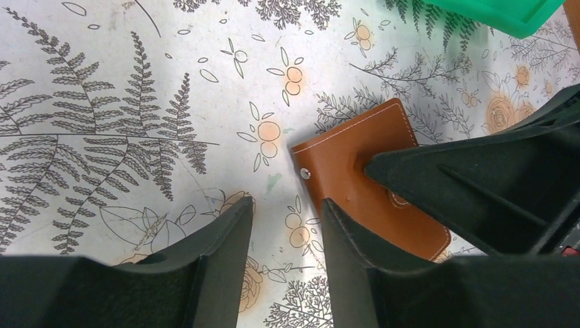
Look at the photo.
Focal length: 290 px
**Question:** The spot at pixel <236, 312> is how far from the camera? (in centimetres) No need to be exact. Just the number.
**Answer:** 11

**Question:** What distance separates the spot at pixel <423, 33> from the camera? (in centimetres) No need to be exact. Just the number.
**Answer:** 21

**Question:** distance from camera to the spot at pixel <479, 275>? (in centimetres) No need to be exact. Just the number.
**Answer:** 3

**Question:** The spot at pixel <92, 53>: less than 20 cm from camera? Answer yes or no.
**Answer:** yes

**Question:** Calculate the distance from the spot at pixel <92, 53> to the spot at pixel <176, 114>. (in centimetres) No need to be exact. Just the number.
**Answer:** 4

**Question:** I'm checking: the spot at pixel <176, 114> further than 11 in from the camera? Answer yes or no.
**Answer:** no

